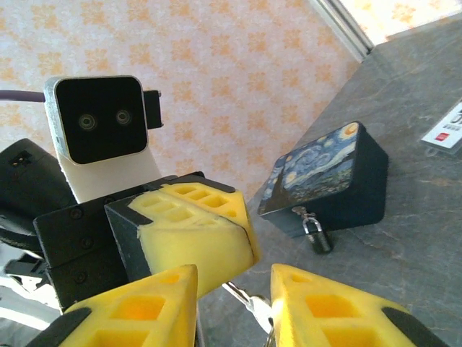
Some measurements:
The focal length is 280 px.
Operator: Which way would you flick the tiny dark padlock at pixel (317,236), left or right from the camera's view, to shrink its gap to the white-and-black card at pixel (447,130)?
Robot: right
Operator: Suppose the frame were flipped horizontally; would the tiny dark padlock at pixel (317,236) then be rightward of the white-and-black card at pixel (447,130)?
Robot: yes
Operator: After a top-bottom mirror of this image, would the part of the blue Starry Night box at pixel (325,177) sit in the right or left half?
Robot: right
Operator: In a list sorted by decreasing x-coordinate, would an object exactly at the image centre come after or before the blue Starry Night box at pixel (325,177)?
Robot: after
